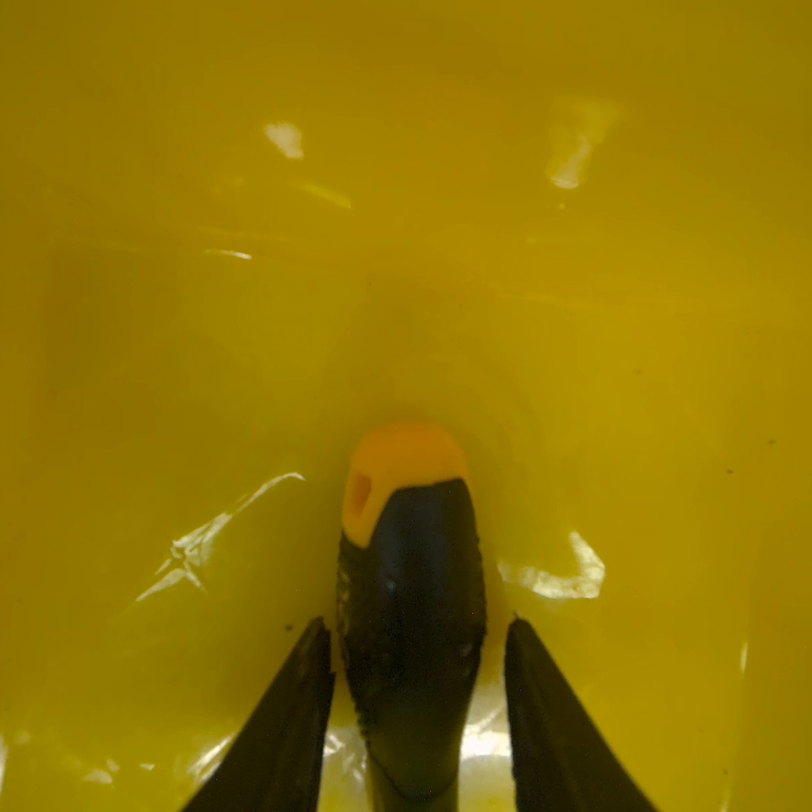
What's the camera depth reading for the yellow butt seen at (419, 457)?
about 3 inches
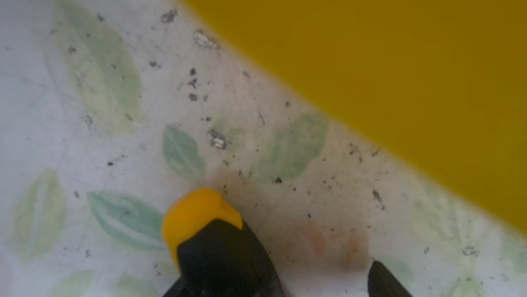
What's the camera depth reading for the screwdriver seen at (229, 267)?
about 3 inches
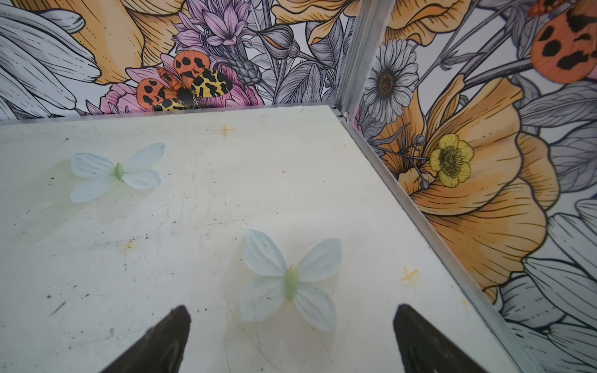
What's the camera depth reading for the printed butterfly?
about 8 inches
